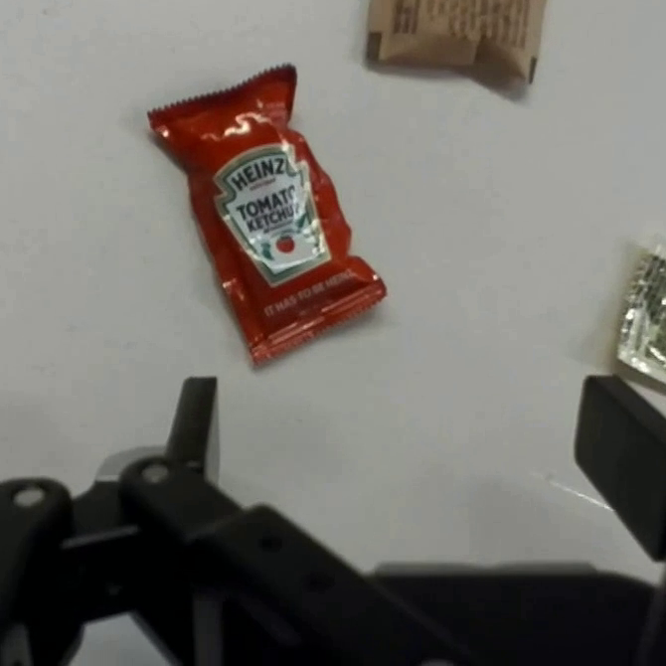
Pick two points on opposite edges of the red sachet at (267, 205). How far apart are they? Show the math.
Real size ≈ 6.6 cm
Opposite edges: (220, 91), (320, 333)
Apparent size = sqrt((320 - 220)^2 + (333 - 91)^2) = 262 px
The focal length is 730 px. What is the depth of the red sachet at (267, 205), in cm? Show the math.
Depth = focal length * real size / apparent size = 730 * 6.6 / 262 = 18.4 cm
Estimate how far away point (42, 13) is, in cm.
18.3
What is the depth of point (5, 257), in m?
0.182
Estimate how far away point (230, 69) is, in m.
0.190
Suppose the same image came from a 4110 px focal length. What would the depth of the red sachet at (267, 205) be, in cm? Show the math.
Depth = focal length * real size / apparent size = 4110 * 6.6 / 262 = 103.5 cm
